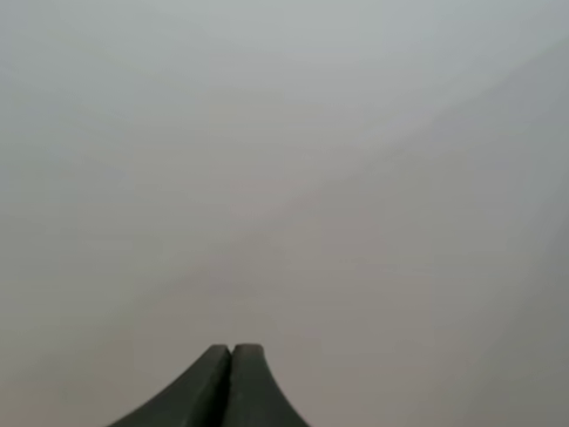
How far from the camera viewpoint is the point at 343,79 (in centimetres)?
46.3

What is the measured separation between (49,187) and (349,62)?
1.073 feet

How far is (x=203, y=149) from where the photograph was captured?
466mm

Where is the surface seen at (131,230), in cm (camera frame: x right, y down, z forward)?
(-15.9, 1.8, 47.5)

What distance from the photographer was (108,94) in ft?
1.484

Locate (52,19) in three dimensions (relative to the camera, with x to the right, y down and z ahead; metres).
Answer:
(-0.219, -0.183, 0.438)

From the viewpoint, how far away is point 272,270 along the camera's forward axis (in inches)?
19.22

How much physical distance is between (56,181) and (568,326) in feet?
1.921

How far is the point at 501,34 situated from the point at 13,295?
57.6 centimetres

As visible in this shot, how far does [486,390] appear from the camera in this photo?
20.47 inches

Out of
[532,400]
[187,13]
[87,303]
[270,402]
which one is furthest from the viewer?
[532,400]

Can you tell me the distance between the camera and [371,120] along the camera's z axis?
0.470 metres

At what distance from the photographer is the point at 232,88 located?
0.458 meters

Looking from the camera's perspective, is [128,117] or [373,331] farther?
[373,331]

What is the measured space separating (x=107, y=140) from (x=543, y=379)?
55.8 cm

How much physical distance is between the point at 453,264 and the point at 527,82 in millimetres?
203

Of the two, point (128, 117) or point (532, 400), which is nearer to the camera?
point (128, 117)

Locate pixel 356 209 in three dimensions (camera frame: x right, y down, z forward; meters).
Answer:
(0.076, -0.004, 0.483)

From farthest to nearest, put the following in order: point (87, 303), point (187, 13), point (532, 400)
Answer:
point (532, 400) → point (87, 303) → point (187, 13)

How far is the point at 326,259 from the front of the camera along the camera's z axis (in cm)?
48.9

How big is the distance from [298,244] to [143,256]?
16.5cm

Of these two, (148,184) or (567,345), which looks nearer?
(148,184)

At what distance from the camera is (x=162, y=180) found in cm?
46.8
